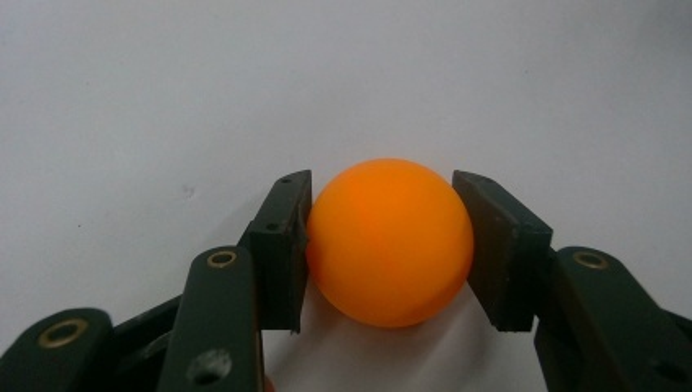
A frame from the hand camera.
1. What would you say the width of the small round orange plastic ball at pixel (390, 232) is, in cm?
The small round orange plastic ball at pixel (390, 232): about 3.4 cm.
